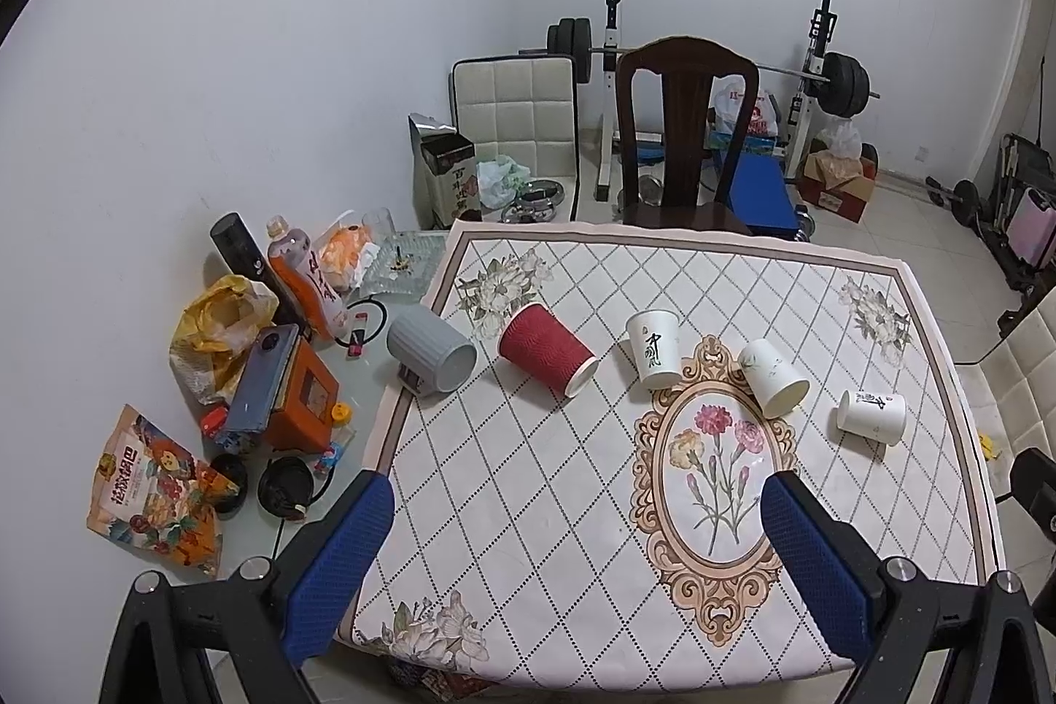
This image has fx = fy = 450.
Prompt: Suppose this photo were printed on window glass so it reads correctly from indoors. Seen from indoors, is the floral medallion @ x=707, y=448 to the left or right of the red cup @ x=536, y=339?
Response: Right.

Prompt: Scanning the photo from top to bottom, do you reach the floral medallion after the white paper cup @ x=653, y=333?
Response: Yes.

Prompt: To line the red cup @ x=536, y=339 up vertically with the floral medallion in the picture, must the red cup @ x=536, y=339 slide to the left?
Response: No.

